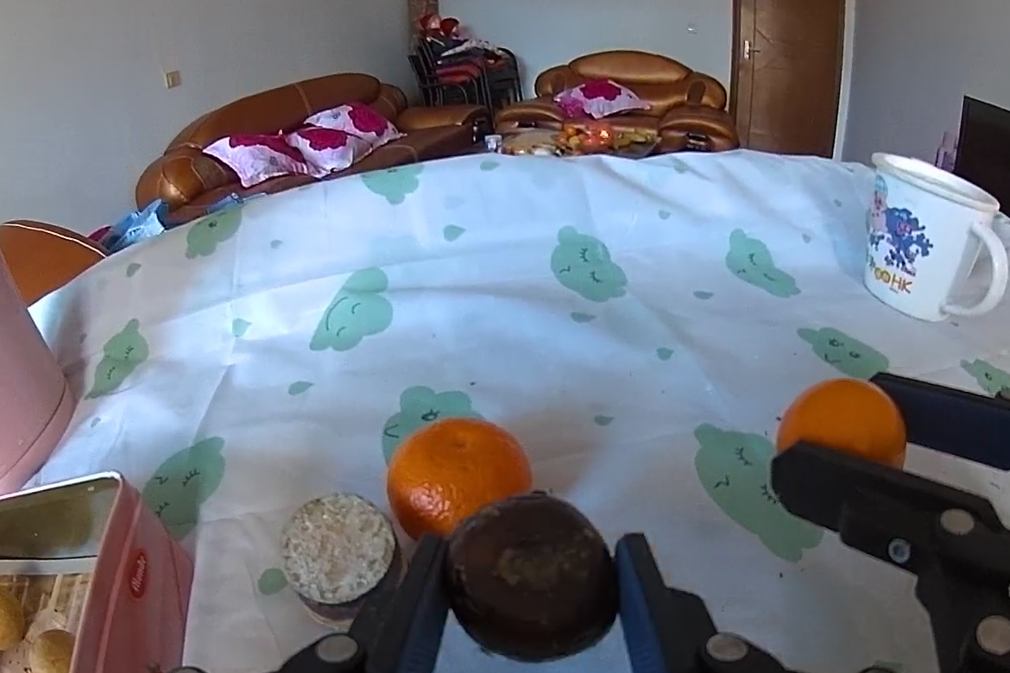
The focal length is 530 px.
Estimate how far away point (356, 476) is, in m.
0.20
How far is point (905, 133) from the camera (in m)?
2.26
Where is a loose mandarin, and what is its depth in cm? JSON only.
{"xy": [458, 475], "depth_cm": 15.5}
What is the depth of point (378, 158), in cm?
233.1
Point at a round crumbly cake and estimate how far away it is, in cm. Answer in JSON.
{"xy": [337, 550], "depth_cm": 13.5}
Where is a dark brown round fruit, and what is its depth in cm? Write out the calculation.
Location: (533, 585)
Endpoints: (454, 611), (608, 548)
Apparent span = sqrt((608 - 454)**2 + (611 - 548)**2) = 166 px
Real span ~ 3.5 cm
Distance = focal length * real span / apparent span = 530 * 3.5 / 166 = 11.2 cm
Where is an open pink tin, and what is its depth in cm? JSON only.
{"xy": [115, 601], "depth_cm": 11.1}
